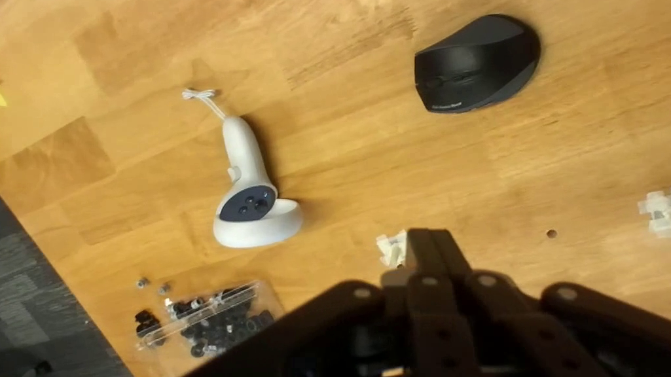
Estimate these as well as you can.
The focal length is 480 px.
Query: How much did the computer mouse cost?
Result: Can't tell from the photo
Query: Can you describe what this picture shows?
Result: A wooden surface seen from above holds a white VR controller with a wrist strap, a black computer mouse, and a clear container of small dark parts, with a black gripper at the bottom edge.
Query: How far is the wooden table at [342, 152] from where the picture was taken, in meters? Round it.
Result: 0.50 m
Query: Point [309, 357] is it farther from camera than point [31, 365]? (Y/N)
Result: N
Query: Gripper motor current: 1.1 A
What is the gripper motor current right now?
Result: The gripper motor current is 1.1 A.
Query: Need the camera-distance difference: point [406, 38] minus point [473, 297]. (in meters) Round it.
Result: 0.31 m
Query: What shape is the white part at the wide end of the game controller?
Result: A rounded ring
